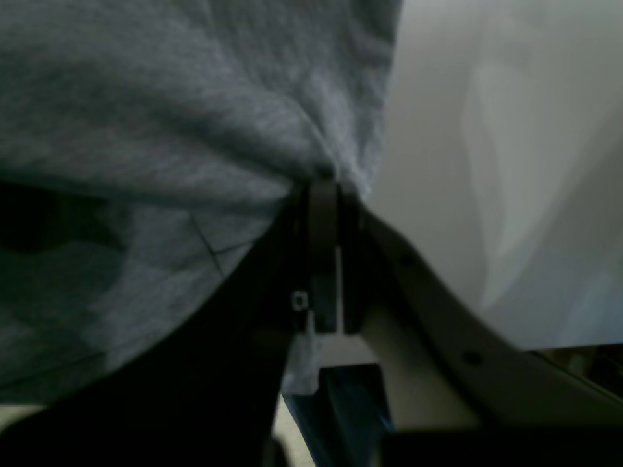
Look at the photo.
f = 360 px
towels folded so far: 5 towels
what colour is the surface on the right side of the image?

It's a pale whitish grey.

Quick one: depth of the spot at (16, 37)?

around 4.3 inches

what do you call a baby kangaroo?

A baby kangaroo is called a joey.

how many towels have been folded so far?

5 towels have been folded so far.

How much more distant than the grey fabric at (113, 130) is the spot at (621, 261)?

around 8.8 inches

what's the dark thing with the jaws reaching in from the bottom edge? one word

Gripper

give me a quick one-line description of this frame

A dark gripper is at a piece of crumpled grey cloth lying on a pale surface, seen close up.

